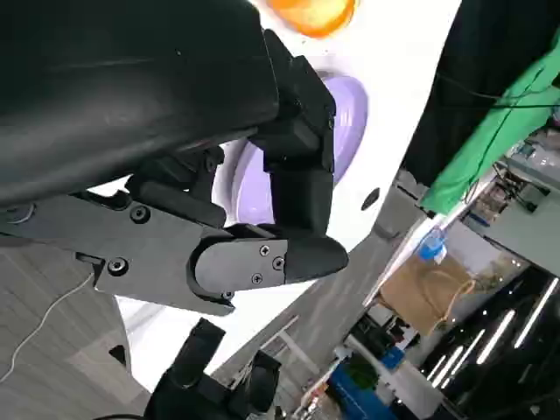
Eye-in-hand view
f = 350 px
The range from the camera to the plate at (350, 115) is 0.381 m.
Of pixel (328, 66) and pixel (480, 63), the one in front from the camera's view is pixel (328, 66).
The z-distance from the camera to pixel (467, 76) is 0.679 m.
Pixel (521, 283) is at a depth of 5.026 m.
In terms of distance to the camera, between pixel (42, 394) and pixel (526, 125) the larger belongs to pixel (42, 394).
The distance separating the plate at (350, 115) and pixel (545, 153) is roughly 1.505 m.
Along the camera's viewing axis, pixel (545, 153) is 1.456 m out.
